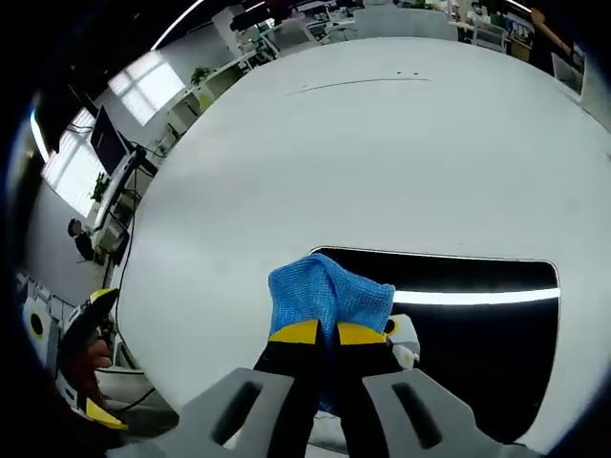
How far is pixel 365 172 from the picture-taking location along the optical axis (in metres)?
0.191

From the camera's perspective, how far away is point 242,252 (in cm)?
19.7

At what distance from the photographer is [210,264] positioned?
20.6 cm

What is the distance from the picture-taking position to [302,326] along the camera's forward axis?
9.6 centimetres

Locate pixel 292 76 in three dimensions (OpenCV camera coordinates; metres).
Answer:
(-0.064, -0.443, 0.441)

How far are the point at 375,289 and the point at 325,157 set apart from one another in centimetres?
16.8

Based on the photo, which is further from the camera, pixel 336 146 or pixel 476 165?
pixel 336 146

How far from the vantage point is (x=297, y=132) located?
268 mm

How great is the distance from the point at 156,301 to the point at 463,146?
45.3cm

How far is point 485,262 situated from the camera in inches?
4.30

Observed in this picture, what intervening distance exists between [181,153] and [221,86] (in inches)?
145.35

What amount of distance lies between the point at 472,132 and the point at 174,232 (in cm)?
45.2

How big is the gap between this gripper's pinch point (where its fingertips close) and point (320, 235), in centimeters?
7.2

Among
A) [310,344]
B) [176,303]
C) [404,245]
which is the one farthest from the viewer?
[176,303]

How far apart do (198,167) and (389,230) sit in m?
0.375

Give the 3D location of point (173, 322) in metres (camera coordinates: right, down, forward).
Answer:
(-0.179, 0.114, 0.188)

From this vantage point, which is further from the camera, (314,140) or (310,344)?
(314,140)

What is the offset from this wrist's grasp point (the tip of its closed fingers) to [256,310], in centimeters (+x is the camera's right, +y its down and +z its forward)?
(-6.3, 1.3, 3.4)

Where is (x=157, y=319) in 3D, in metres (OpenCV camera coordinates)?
(-0.227, 0.124, 0.202)

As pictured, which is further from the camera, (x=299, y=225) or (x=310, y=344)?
(x=299, y=225)

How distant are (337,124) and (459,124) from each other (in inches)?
6.65

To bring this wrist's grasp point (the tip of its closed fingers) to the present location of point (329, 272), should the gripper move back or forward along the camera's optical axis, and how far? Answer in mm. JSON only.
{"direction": "back", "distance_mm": 18}

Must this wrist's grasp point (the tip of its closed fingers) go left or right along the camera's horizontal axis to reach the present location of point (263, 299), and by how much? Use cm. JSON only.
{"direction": "left", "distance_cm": 5.6}

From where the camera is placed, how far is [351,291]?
0.335 ft

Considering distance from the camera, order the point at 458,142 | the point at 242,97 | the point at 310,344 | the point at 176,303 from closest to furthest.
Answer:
1. the point at 310,344
2. the point at 458,142
3. the point at 176,303
4. the point at 242,97

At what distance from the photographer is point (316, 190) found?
201 millimetres

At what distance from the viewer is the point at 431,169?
167 mm
